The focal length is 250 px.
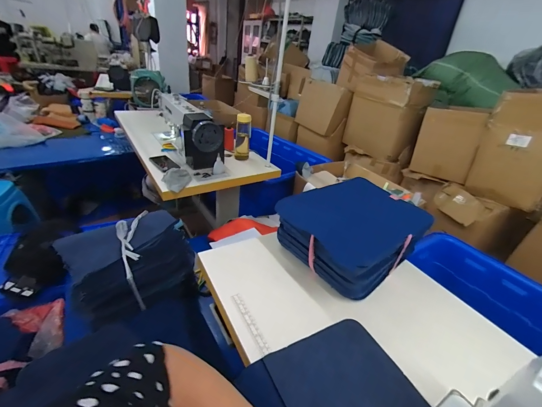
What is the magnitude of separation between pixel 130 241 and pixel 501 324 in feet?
4.477

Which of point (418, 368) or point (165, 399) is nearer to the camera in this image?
point (165, 399)

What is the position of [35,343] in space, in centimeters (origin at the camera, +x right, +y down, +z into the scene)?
(-63.9, 38.0, 68.3)

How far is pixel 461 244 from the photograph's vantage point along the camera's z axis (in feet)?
3.499

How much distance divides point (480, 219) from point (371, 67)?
61.65 inches

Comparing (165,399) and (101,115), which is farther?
(101,115)

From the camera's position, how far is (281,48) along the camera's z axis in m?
0.945

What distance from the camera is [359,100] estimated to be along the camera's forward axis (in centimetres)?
245.8

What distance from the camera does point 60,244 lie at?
64.5cm

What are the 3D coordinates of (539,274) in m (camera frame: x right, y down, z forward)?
(1.711, 0.450, 1.608)

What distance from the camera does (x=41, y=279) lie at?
31.25 inches

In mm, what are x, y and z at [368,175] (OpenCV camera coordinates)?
(591, -171, 1532)

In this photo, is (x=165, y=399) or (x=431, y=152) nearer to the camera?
(x=165, y=399)

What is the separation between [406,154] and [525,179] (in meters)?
0.815

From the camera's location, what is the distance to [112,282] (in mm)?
582

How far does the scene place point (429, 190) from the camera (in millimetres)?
2167

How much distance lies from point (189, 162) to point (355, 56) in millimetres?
2243

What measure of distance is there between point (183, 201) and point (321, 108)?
1788 mm

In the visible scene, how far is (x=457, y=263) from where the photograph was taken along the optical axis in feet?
3.519

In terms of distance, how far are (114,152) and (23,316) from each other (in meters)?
1.426

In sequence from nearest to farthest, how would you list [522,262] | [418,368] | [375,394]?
[375,394] → [418,368] → [522,262]

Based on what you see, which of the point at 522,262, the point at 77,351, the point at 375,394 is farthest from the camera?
the point at 522,262

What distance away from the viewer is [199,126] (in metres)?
0.949
